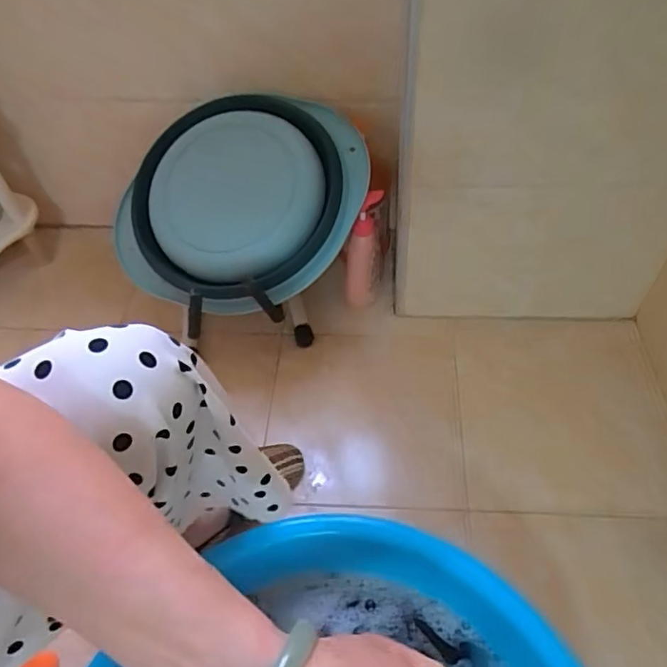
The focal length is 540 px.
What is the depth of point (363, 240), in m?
0.896
